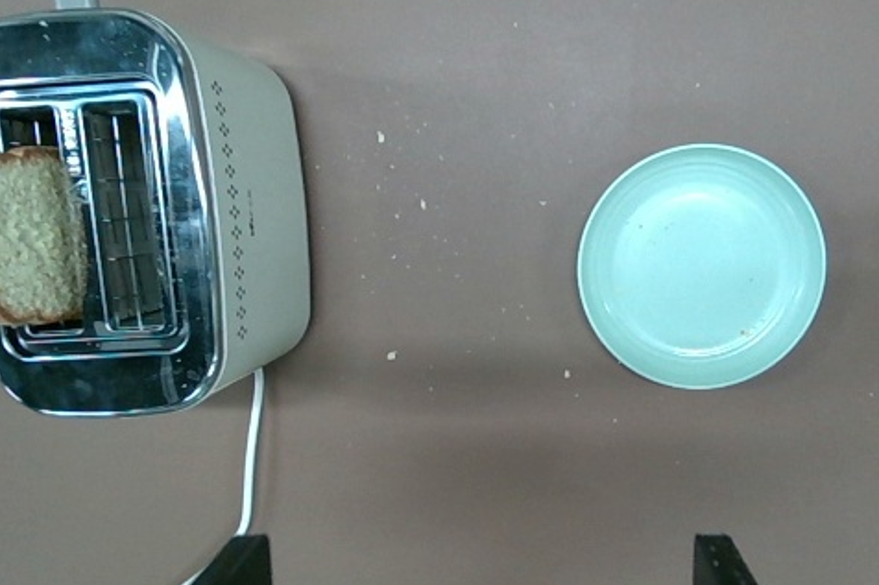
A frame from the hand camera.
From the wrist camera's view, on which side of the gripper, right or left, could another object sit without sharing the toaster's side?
right
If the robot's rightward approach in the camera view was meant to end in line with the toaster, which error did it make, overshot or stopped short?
overshot
